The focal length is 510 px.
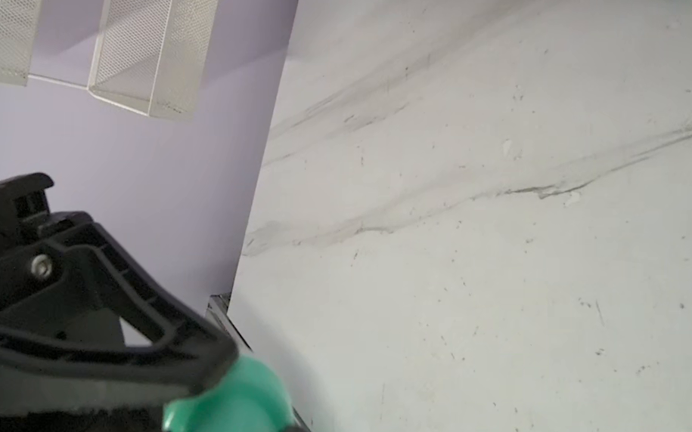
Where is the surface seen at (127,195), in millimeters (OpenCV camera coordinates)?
(-287, -24, 623)

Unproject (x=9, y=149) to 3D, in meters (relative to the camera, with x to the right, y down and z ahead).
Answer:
(-0.395, -0.072, 0.523)

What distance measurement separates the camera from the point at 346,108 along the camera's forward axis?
1.722ft

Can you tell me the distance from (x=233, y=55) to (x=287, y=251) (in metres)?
0.253

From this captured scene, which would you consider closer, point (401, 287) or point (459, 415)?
point (459, 415)

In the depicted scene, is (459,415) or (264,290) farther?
(264,290)

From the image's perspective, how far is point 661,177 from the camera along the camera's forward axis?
307mm

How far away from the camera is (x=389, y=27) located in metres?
0.484

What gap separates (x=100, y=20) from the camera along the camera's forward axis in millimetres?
527

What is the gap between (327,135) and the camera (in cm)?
54.8

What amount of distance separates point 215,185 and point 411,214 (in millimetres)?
340

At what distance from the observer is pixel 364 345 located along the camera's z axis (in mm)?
469

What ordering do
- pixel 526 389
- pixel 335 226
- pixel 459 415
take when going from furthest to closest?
pixel 335 226
pixel 459 415
pixel 526 389

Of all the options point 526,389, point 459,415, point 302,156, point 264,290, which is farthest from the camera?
point 264,290

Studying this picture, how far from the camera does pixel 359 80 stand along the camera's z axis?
51.2 cm

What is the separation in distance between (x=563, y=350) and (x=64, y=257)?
0.293 m

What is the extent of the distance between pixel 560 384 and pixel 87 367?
0.302 meters

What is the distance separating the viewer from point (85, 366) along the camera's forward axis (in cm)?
9.3

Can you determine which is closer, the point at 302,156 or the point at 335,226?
the point at 335,226

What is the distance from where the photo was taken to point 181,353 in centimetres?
9.8

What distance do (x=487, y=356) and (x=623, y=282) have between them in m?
0.096

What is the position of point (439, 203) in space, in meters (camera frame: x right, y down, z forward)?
(0.065, -0.011, 0.419)

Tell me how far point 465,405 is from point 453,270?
0.085m
